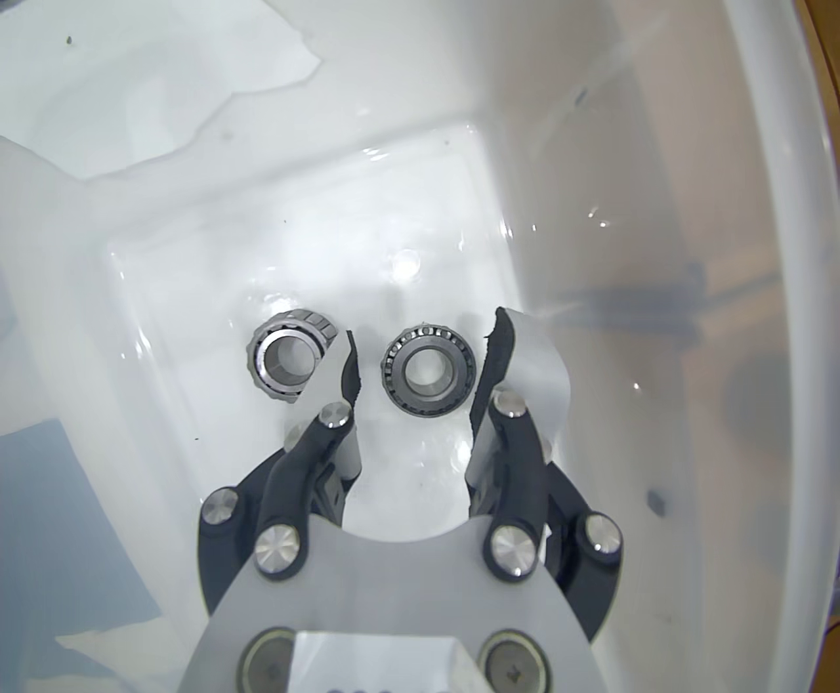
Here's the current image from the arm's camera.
Which way, right or left, should the view swing so the shot moves off the lighter bearing near (290, 357) and onto the darker bearing near (429, 376)? -> right
Suppose I mirror this picture across its horizontal axis. Would the lighter bearing near (290, 357) then appear on the right or left? -> left
In photo terms, if a rope tied to the bin near (657, 197) is pulled rightwards, does the bin near (657, 197) move toward the centre or away from the centre? -> away from the centre
